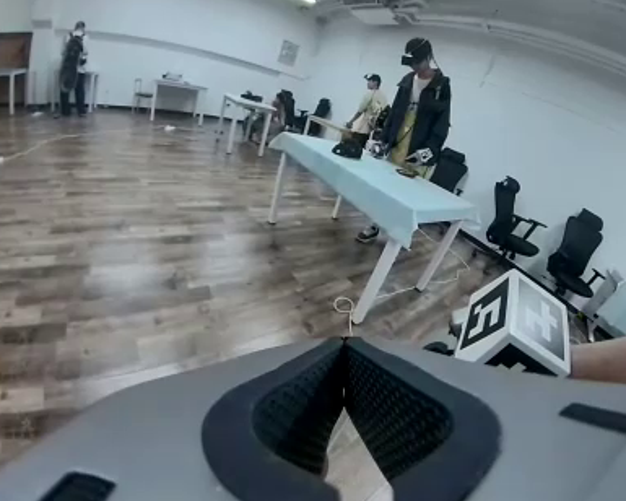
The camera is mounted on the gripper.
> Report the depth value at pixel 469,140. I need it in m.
~2.79 metres
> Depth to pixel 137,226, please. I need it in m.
~1.50 metres
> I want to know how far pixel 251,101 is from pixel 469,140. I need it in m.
~3.16 metres
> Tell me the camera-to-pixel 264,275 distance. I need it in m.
~1.52 metres
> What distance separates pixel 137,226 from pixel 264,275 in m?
~0.93 metres
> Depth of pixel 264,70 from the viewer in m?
~4.76 metres
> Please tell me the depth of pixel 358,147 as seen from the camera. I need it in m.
~1.47 metres
